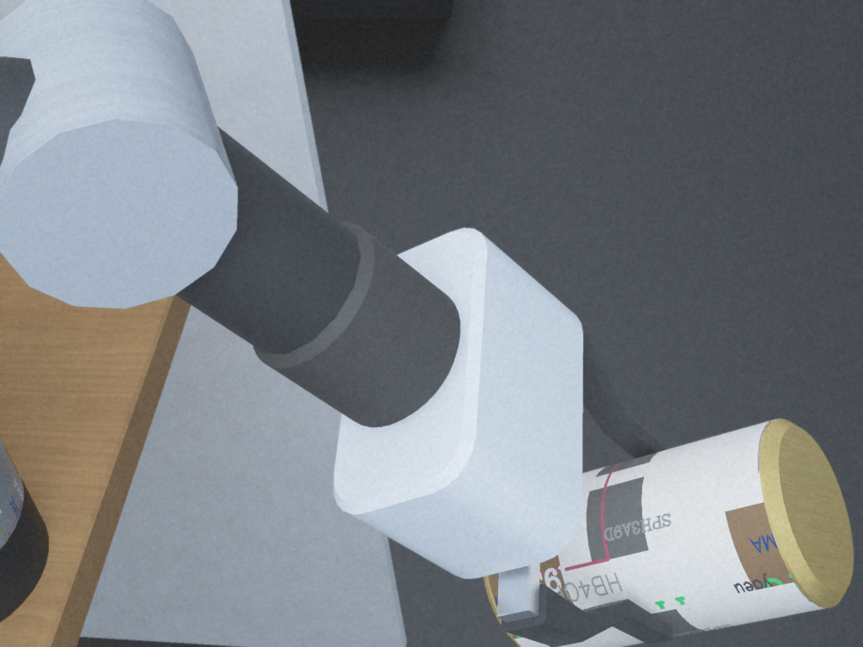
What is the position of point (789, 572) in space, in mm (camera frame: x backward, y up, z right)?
(-412, -81, 116)

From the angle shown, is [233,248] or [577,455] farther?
[577,455]

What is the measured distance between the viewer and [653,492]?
1.449ft

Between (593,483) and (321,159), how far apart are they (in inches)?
73.99

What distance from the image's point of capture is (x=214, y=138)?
0.289 meters

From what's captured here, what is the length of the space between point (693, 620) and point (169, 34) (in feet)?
0.876

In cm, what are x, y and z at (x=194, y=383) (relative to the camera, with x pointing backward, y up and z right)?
(-124.3, -5.9, -23.2)

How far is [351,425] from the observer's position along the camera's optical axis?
0.378 m

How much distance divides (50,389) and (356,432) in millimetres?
361

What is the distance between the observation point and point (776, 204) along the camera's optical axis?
2114 mm

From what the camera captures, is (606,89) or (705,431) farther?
(606,89)

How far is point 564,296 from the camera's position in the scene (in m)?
2.006

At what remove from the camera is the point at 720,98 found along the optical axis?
7.621 ft

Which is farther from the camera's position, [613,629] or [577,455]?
[613,629]

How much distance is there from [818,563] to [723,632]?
4.001 ft

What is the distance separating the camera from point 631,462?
18.37 inches

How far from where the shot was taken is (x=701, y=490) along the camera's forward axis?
0.429 meters
